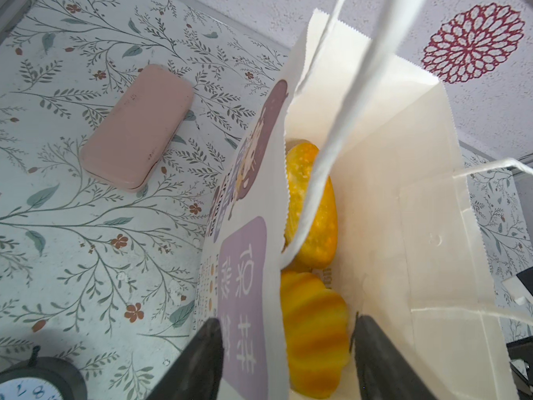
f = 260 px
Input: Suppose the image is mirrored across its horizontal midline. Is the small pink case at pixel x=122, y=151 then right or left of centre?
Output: left
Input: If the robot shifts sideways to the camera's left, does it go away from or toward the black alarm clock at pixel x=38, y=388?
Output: toward
